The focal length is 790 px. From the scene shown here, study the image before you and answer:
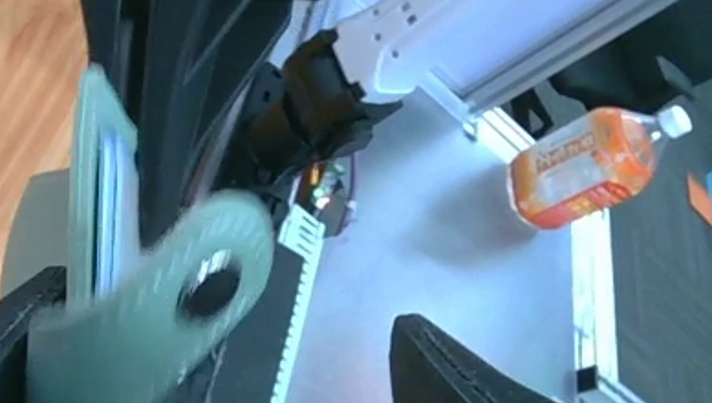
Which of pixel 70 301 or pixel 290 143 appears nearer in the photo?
pixel 70 301

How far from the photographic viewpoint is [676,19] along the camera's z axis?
97.90 inches

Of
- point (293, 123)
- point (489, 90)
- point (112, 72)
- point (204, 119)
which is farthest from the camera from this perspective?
point (489, 90)

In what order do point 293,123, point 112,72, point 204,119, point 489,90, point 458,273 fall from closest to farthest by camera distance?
point 112,72, point 204,119, point 293,123, point 458,273, point 489,90

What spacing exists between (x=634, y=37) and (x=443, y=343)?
2.590 metres

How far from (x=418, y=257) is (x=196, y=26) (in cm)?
67.5

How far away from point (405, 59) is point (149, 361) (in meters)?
0.491

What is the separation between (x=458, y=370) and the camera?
0.362 feet

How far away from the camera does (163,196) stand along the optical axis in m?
0.167

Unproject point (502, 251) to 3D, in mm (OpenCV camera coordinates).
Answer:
(163, 58, 937)

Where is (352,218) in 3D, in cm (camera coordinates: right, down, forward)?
(-0.6, 1.7, 76.5)

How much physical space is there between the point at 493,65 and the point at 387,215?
0.280 metres

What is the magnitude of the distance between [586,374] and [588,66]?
5.735 feet

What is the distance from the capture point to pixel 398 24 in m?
0.574

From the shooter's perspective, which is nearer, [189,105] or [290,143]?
[189,105]

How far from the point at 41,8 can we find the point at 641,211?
3.358 meters

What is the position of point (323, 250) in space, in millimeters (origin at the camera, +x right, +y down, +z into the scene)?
(-32, 44, 717)

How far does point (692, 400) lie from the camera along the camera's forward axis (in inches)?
125.13

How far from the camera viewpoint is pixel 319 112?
0.615 m

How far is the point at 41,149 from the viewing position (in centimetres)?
54.7

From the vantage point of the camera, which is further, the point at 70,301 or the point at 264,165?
the point at 264,165

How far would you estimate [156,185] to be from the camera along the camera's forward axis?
6.38 inches

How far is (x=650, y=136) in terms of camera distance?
91.8cm
